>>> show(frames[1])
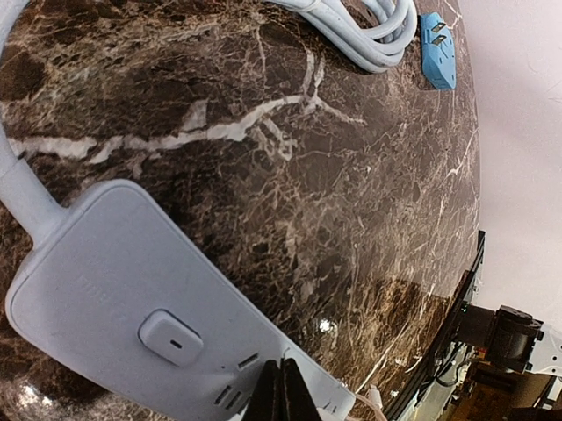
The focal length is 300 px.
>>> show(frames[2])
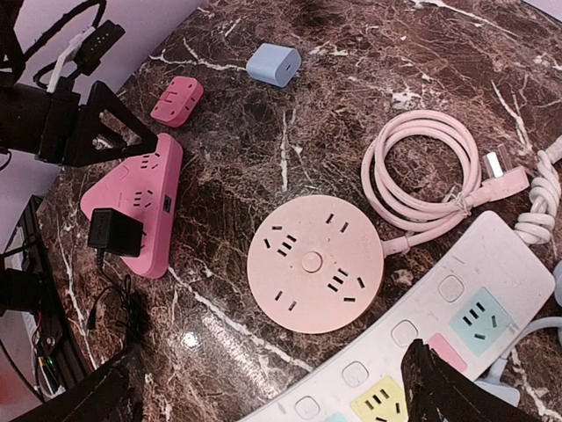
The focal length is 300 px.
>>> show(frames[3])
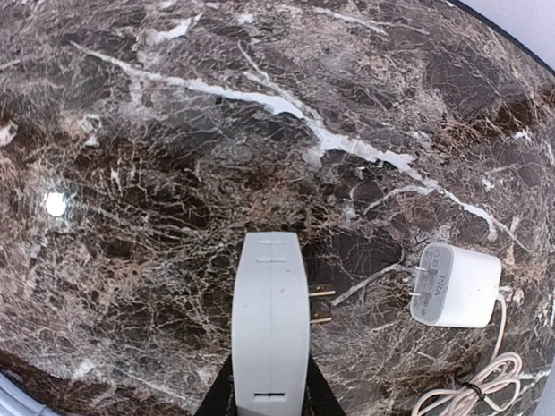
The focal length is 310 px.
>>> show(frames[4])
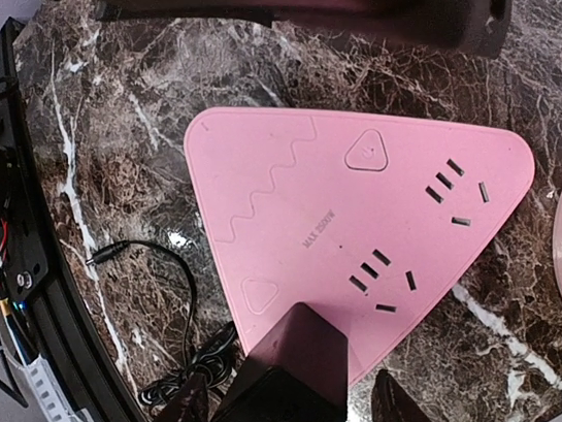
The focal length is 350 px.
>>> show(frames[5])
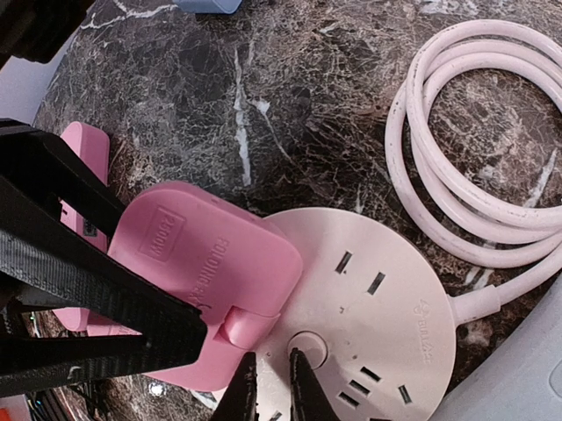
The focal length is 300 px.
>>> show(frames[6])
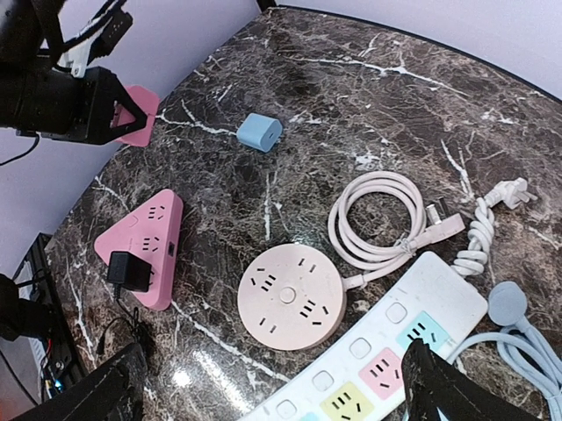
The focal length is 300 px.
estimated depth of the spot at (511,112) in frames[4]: 13.6 cm
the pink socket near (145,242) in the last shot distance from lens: 34.2 cm
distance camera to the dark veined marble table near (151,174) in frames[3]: 13.0 cm
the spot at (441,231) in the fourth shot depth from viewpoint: 11.5 cm
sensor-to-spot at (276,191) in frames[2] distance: 26.7 cm
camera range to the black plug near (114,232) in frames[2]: 23.0 cm
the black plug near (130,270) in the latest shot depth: 28.4 cm
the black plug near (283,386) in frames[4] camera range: 7.8 cm
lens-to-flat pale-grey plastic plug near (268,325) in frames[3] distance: 6.7 cm
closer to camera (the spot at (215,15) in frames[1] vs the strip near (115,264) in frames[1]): the strip near (115,264) in frames[1]
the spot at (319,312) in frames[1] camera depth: 15.5 cm
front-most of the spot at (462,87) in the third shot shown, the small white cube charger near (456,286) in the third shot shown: the small white cube charger near (456,286) in the third shot shown
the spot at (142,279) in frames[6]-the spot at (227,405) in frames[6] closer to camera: the spot at (227,405) in frames[6]
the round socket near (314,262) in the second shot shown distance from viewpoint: 20.5 cm
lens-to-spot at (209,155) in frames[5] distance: 15.9 cm
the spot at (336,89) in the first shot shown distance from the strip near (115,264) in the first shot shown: 12.8 cm
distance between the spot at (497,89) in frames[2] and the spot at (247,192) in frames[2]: 26.3 cm
